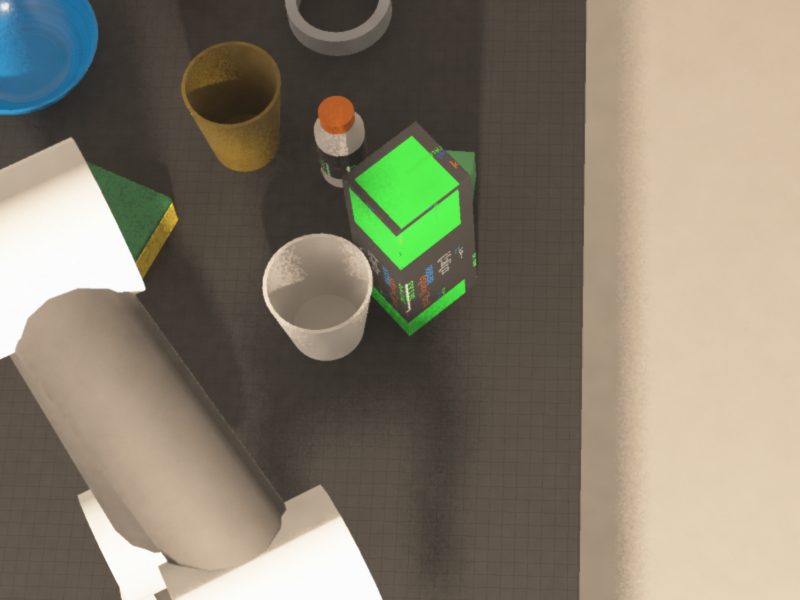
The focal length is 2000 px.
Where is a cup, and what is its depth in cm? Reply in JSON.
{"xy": [236, 98], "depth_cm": 176.2}
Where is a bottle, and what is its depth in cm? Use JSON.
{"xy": [339, 138], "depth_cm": 168.1}
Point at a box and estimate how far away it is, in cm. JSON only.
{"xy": [413, 226], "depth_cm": 152.5}
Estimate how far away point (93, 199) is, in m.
1.006
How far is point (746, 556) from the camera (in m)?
2.398
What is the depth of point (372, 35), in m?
1.797
